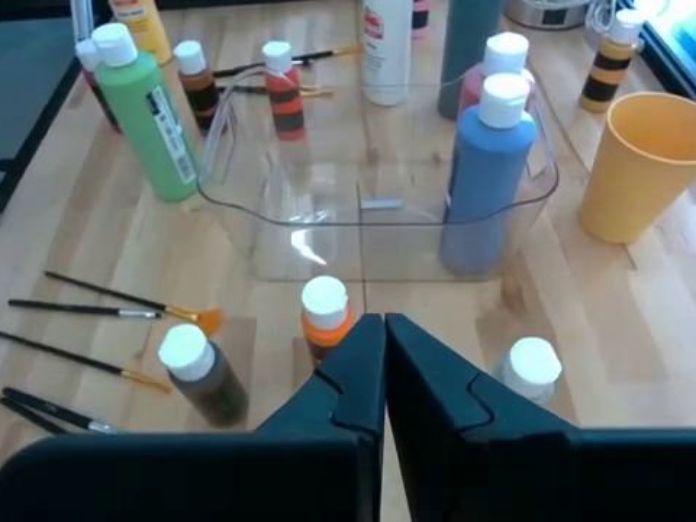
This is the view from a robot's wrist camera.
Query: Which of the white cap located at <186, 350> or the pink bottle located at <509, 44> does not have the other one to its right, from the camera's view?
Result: the pink bottle
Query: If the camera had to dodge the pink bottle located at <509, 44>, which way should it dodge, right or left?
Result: left
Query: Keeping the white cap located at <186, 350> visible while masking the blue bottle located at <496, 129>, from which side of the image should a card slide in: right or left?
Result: right
